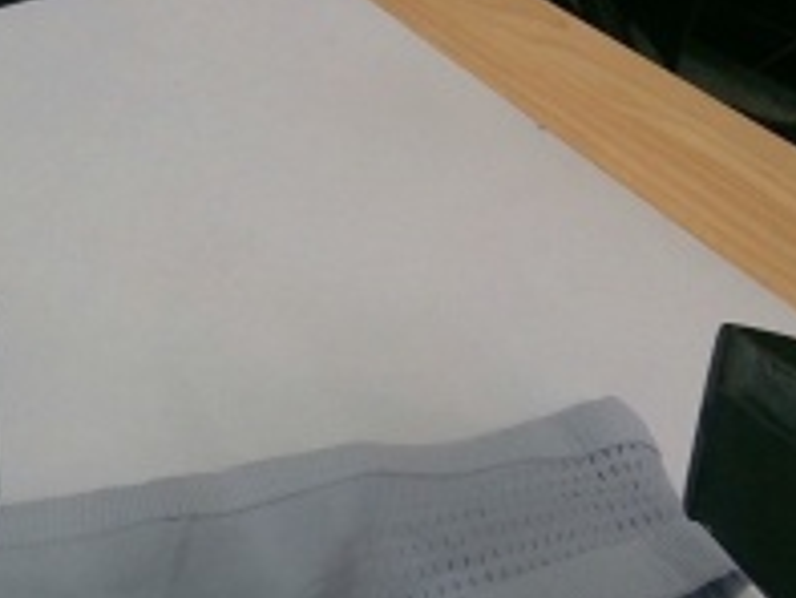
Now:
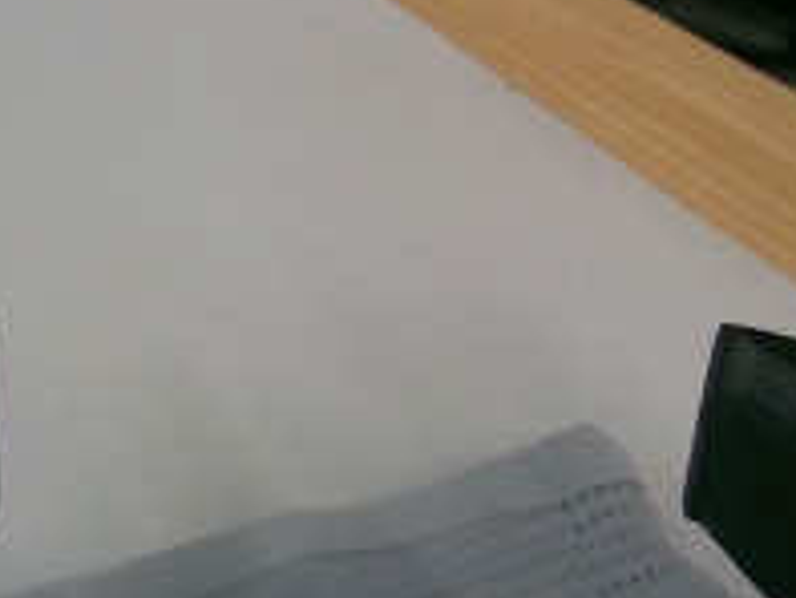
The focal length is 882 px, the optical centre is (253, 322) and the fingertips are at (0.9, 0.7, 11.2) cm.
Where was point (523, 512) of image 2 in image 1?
[555, 459]
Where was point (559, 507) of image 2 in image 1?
[586, 458]
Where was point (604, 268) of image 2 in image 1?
[620, 281]
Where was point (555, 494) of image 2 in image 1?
[583, 448]
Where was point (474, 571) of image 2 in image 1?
[512, 499]
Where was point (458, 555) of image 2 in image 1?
[499, 486]
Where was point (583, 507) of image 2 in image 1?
[606, 460]
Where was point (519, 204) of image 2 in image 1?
[545, 224]
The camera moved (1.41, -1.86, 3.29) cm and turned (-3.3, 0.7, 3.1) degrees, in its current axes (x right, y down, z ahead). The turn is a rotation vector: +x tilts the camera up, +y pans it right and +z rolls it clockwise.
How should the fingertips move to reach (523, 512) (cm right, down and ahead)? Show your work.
In image 1: (555, 459)
Lens distortion: small
Corrected for the turn = (555, 459) rotated by (3.3, -0.7, -3.1) degrees = (547, 391)
Shift in y = 391 - 512 = -121 px
Pixels from centre = 391 - 322 = 69 px
Depth = (focal length * move down - pixels from centre * move ahead) / shift = (882 * (-1.86) - 69 * 3.29) / (-121) = (-1640.52 - 227.01) / (-121) = -1867.53 / (-121) = 15.4 cm
Right of the camera = (x - centre x) * depth / focal length = (523 - 253) * 15.4 / 882 = 4.7 cm
Down from the camera = (y - centre y) * depth / focal length = (512 - 322) * 15.4 / 882 = 3.3 cm
Offset = (right, down, depth) - fingertips = (4.7, 3.3, 15.4) - (0.9, 0.7, 11.2) = (3.8, 2.6, 4.2) cm
Would the fingertips close on that exact spot? no
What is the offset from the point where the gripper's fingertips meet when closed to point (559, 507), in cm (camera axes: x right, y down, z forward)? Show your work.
In image 1: (586, 458)
Lens distortion: small
Corrected for the turn = (586, 458) rotated by (3.3, -0.7, -3.1) degrees = (577, 388)
Shift in y = 388 - 507 = -119 px
Pixels from centre = 388 - 322 = 66 px
Depth = (focal length * move down - pixels from centre * move ahead) / shift = (882 * (-1.86) - 66 * 3.29) / (-119) = (-1640.52 - 217.14) / (-119) = -1857.66 / (-119) = 15.6 cm
Right of the camera = (x - centre x) * depth / focal length = (559 - 253) * 15.6 / 882 = 5.4 cm
Down from the camera = (y - centre y) * depth / focal length = (507 - 322) * 15.6 / 882 = 3.3 cm
Offset = (right, down, depth) - fingertips = (5.4, 3.3, 15.6) - (0.9, 0.7, 11.2) = (4.5, 2.6, 4.4) cm
Would the fingertips close on that exact spot? no
